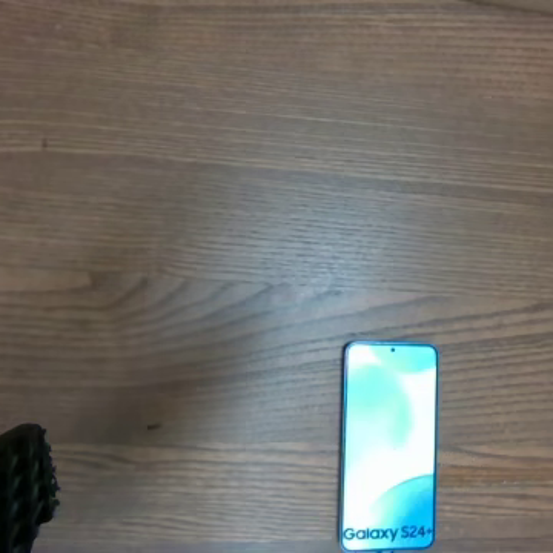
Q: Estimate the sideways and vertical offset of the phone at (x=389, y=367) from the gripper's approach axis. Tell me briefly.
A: It's 0.071 m right and 0.159 m down.
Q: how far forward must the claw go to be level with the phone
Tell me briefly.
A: 0.243 m.
